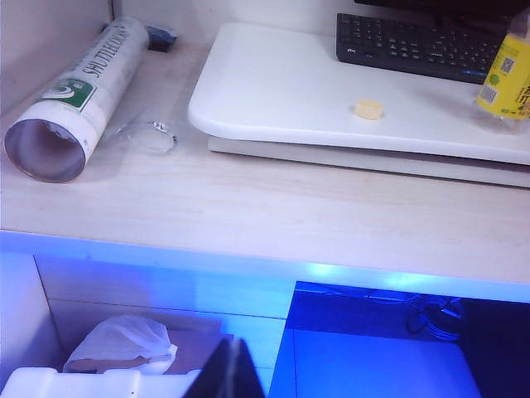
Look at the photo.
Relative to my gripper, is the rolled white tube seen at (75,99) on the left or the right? left
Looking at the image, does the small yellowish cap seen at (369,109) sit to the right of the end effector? yep
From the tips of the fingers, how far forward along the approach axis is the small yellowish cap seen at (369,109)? 39.7 centimetres
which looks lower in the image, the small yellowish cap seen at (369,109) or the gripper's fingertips the gripper's fingertips
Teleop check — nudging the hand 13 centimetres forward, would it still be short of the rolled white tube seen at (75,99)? yep
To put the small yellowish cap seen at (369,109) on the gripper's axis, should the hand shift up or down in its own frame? down
